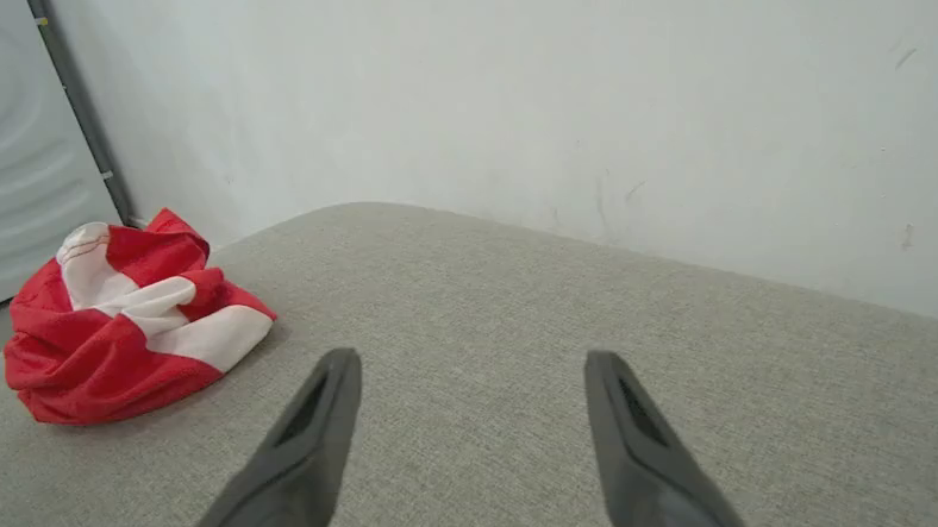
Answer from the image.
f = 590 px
Q1. To move the garment @ (119,330) toward the middle of the image, do I slide it left or right?
A1. right

Q2. If the robot grabbed at the view's centre and missed the garment @ (119,330), on which side of the garment @ (119,330) did that attempt land, right or left?
A2. right

